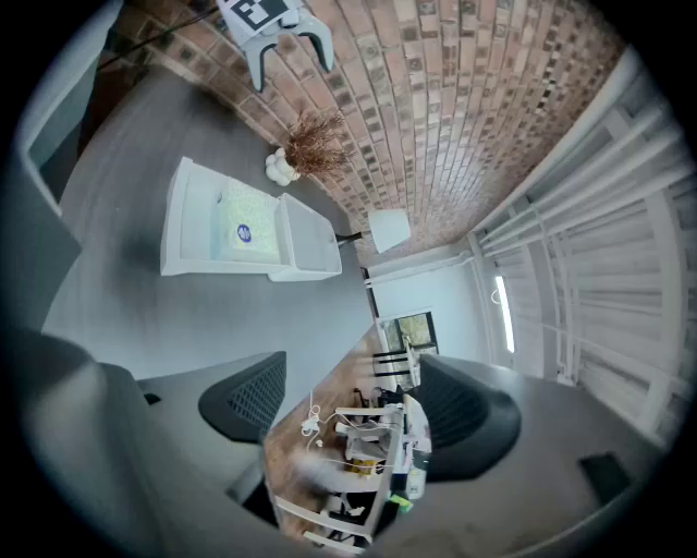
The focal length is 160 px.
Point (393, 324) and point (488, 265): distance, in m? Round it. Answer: 2.33 m
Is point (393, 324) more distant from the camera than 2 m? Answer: yes
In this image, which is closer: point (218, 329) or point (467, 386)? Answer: point (467, 386)
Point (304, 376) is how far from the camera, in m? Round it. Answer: 0.37 m
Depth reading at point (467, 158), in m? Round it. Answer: 0.71 m
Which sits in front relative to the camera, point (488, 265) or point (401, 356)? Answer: point (488, 265)
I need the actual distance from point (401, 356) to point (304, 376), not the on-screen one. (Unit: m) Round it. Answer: 3.43 m
